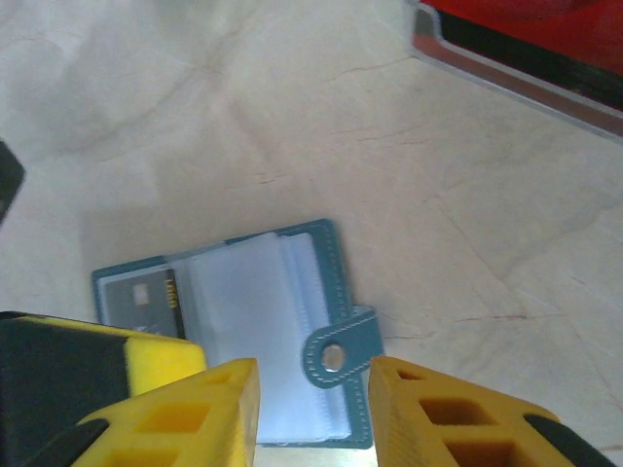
From the end effector fingertips to the red card at pixel 531,34 it is 12.7 cm.
